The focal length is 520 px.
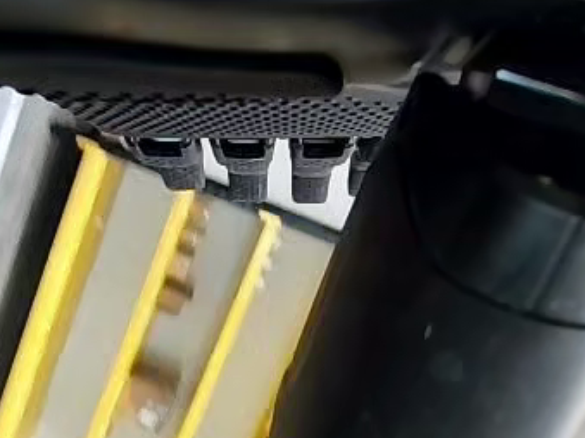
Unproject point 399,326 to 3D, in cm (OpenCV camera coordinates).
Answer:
(1.2, 1.3, 6.0)

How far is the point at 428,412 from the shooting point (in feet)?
0.201

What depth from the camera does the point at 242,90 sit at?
0.205 feet

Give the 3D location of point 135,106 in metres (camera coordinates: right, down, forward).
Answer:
(-0.025, -0.018, 0.084)

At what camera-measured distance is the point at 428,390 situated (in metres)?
0.060

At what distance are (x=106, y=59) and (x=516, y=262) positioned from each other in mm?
49

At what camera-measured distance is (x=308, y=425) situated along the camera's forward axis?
6.9cm

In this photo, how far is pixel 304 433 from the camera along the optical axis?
70 millimetres

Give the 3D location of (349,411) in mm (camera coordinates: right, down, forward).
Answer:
(7, 24, 65)

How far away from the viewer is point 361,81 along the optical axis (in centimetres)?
6.1

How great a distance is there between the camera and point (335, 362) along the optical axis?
0.065m

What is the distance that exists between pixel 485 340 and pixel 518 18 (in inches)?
1.31

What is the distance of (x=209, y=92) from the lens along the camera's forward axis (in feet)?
0.210

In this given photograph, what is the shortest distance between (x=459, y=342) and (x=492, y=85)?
0.091 ft

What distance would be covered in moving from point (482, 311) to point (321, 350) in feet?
0.071

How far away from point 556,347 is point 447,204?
0.020 metres

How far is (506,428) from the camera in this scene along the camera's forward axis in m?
0.061
